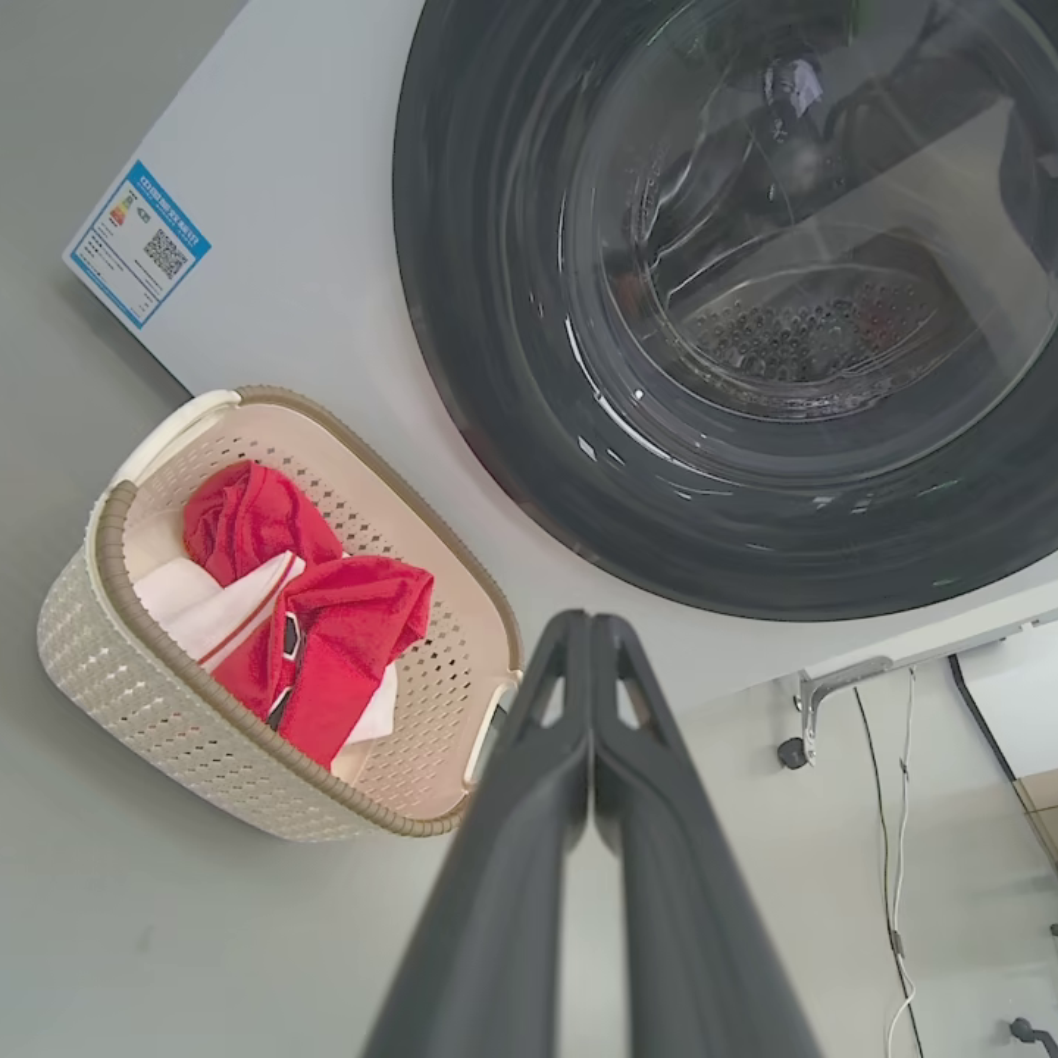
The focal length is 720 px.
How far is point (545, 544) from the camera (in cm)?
55.8
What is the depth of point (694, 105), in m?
0.399
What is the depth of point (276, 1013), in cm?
44.4
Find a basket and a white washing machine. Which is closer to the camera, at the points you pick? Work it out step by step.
Basket: pixel (185, 707), depth ≈ 35.7 cm
White washing machine: pixel (877, 321), depth ≈ 45.2 cm
Comparison: 35.7 < 45.2
Answer: basket
